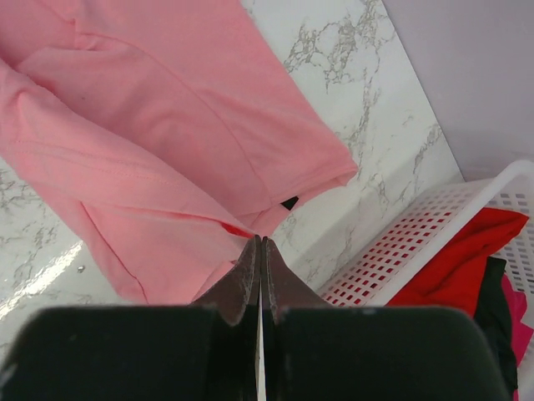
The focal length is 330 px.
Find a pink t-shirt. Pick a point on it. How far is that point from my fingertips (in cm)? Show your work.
Where the fingertips would meet: pixel (261, 246), depth ~ 14.9 cm
Pink t-shirt: pixel (149, 142), depth ~ 27.4 cm
Ahead = object depth - fingertip depth = 27.4 - 14.9 = 12.5 cm
Right of the fingertips ~ -9.6 cm
Down from the fingertips ~ -7.0 cm
Straight-line distance = sqrt(ahead**2 + right**2 + down**2) = sqrt(12.5**2 + (-9.6)**2 + (-7.0)**2) = 17.2 cm
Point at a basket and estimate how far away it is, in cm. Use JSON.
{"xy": [392, 251], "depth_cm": 32.3}
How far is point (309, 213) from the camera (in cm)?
34.6
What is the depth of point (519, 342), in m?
0.364
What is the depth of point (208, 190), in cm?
30.0
